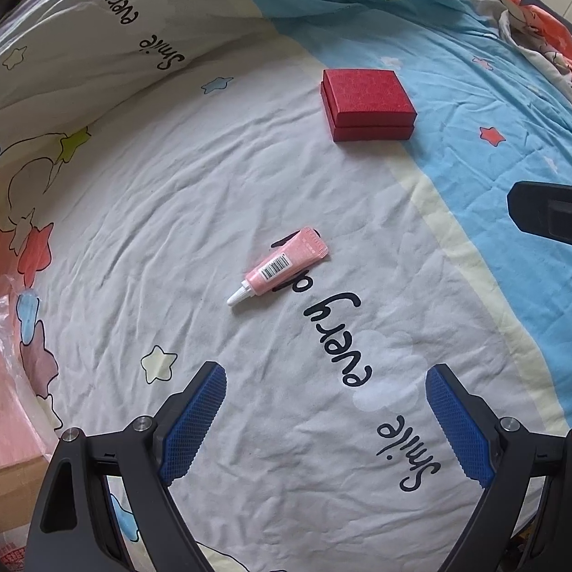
- Measure how far the square red cardboard gift box @ (x=365, y=102) and the small pink plastic tube @ (x=304, y=250) are from each other. Use centimetres. Round it. Just the number.
= 13
- Ignore everything else; how wide is the small pink plastic tube @ (x=304, y=250), in centimetres? Round it. Just the number.
= 2
- Quick one: the small pink plastic tube @ (x=304, y=250) or the bedsheet @ (x=148, y=130), which is farther out from the camera?
= bedsheet
- What distance separates the square red cardboard gift box @ (x=365, y=102) from the camera, in centimetres? Round it. Just the number.
= 19
